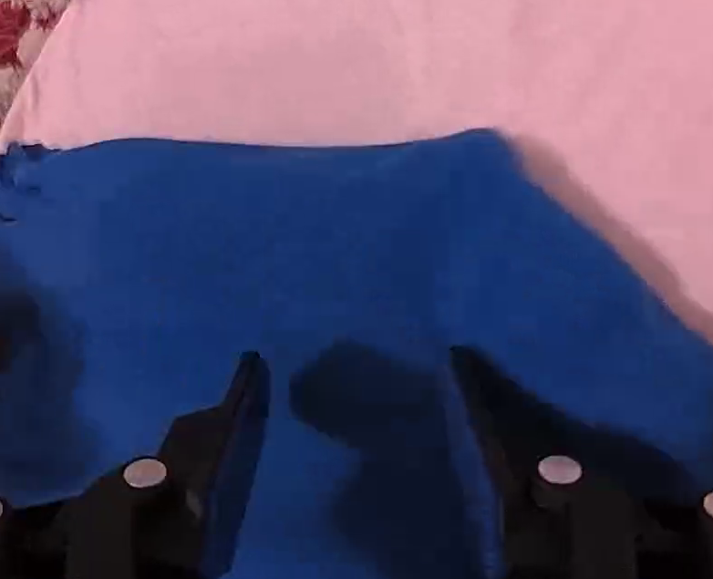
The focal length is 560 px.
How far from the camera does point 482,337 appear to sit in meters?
0.12

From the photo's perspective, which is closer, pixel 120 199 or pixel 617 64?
pixel 617 64

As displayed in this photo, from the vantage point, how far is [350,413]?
0.420 ft

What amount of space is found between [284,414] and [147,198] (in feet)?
0.25

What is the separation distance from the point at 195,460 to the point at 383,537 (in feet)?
0.18

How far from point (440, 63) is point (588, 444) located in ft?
0.39

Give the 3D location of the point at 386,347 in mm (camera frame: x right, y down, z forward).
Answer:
(7, 13, 127)

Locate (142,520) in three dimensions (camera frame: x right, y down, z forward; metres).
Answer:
(-0.030, 0.033, 0.071)

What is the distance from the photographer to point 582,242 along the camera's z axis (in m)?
0.11

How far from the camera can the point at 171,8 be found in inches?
10.88

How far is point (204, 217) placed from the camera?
147 millimetres

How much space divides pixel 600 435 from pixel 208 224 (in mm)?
109

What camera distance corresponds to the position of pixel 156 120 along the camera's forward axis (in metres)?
0.24

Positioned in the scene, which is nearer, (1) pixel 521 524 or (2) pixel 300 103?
(1) pixel 521 524

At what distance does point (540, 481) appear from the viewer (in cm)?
7.6

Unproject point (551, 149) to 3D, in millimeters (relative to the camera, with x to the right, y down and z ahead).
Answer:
(50, -35, 135)

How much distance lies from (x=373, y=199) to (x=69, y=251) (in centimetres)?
11.3

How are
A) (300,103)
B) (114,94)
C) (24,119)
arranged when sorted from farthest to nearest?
(24,119)
(114,94)
(300,103)

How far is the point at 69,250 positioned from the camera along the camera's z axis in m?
0.17

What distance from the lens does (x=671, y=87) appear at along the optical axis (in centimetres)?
12.0

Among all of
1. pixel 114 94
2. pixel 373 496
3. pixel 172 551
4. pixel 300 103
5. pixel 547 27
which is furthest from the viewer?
pixel 114 94

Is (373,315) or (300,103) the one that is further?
(300,103)

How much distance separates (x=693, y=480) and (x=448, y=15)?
15.2cm
